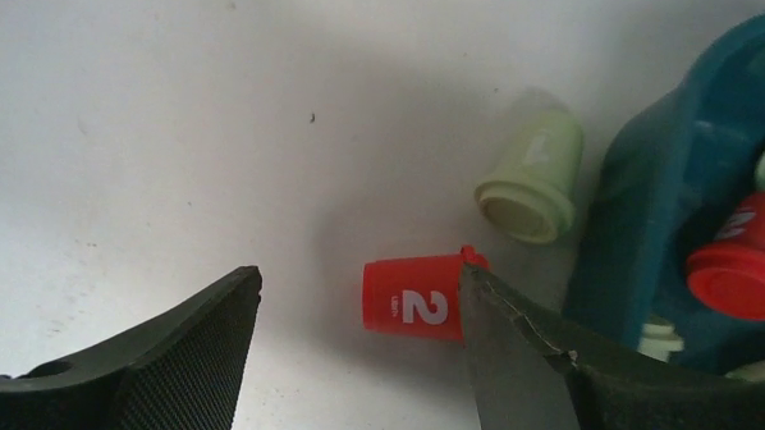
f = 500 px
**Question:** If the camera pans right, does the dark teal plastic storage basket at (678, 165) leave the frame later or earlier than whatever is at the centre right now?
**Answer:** later

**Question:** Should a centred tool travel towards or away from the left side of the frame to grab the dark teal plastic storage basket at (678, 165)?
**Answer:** away from

